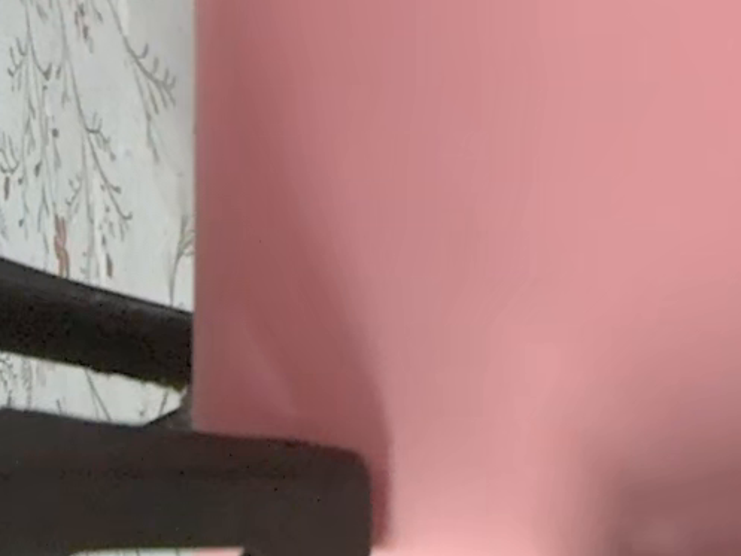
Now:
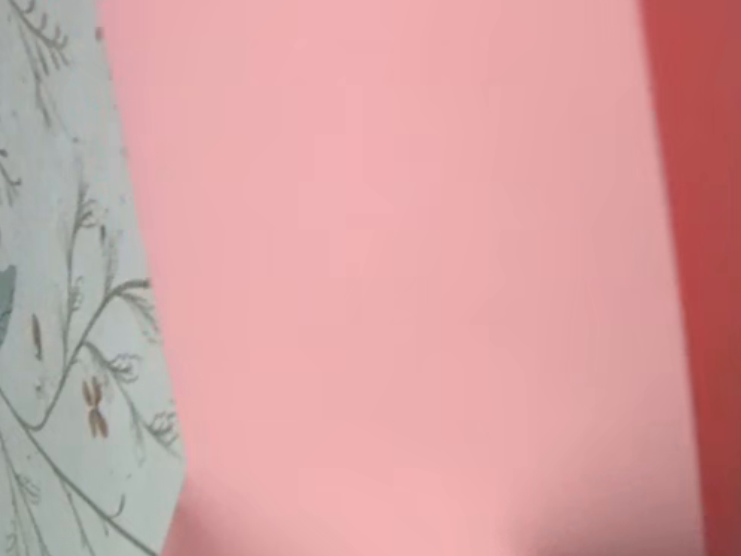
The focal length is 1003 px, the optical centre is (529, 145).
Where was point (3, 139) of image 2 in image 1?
[118, 176]
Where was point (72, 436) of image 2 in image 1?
hidden
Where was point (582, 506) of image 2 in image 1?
[622, 499]
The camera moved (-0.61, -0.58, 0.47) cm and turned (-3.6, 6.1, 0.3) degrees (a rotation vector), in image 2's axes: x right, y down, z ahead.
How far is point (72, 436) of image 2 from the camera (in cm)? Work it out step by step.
Match in image 1: hidden, so can't triangulate
Estimated depth ≈ 20.4 cm
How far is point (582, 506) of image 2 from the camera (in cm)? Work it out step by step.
Match in image 1: (622, 499)
Lens distortion: small, but non-square pixels can throw off triangulation
Estimated depth ≈ 9.3 cm
